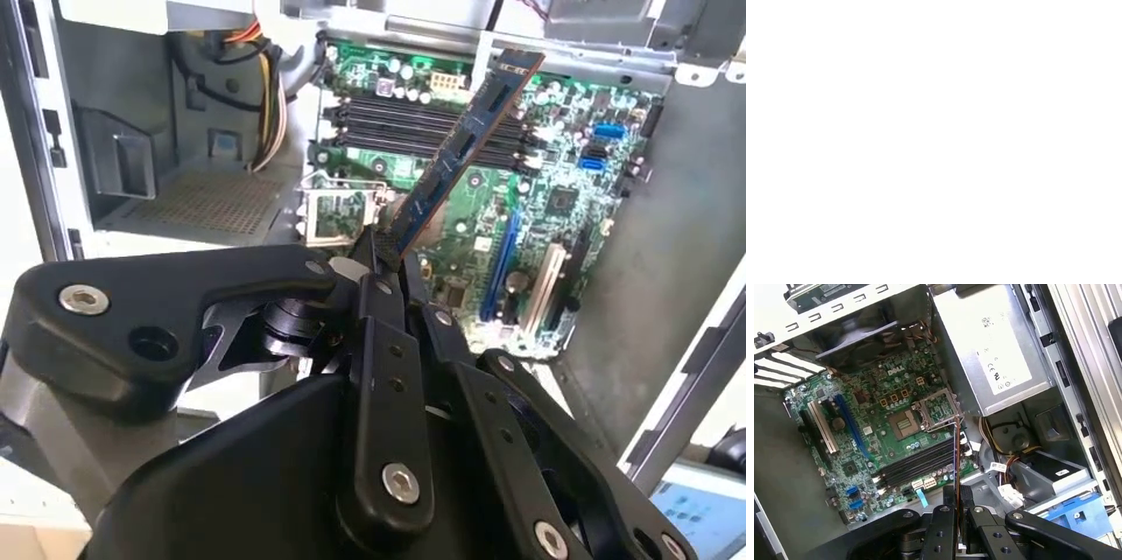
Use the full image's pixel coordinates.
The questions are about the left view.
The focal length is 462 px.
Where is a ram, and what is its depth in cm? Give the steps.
Location: (469, 123)
Endpoints: (382, 257), (525, 51)
Size in the image = sqrt((525 - 382)**2 + (257 - 51)**2) = 251 px
Physical size ~ 7.4 cm
Depth = focal length * physical size / size in the image = 462 * 7.4 / 251 = 13.6 cm
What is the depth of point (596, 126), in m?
0.33
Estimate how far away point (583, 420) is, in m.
0.38
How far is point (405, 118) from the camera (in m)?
0.33
